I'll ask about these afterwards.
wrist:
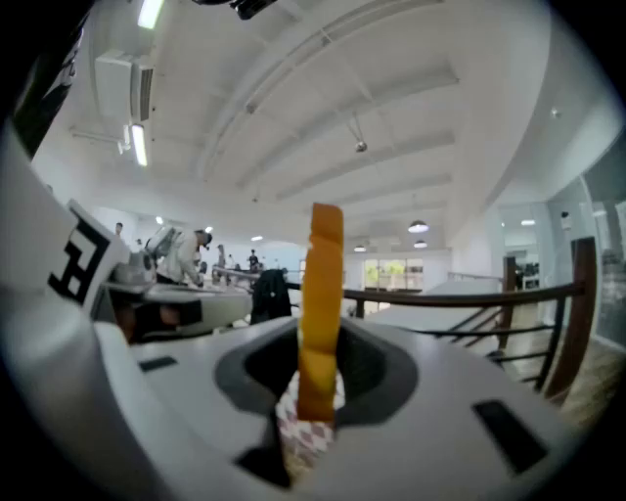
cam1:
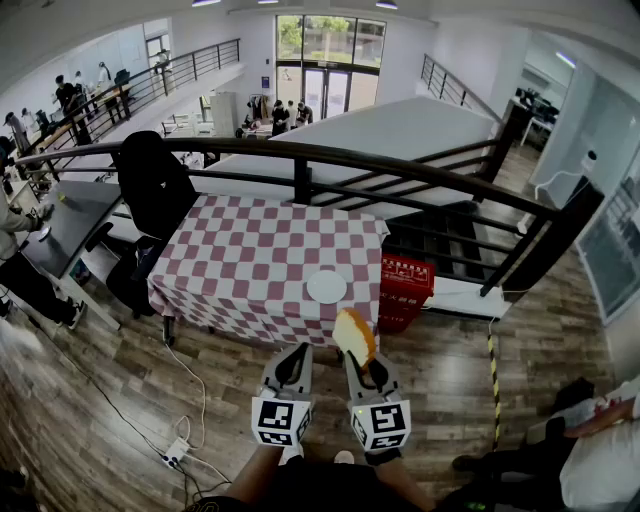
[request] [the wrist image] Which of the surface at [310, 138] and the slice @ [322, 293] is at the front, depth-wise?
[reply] the slice @ [322, 293]
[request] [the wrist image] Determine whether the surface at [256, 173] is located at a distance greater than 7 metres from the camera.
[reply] no
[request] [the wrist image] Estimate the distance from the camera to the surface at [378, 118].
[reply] roughly 1.99 metres
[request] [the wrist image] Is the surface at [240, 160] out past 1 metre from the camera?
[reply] yes
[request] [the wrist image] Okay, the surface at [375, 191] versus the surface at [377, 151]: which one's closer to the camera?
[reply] the surface at [377, 151]
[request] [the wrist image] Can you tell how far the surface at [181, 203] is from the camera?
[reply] roughly 3.44 metres
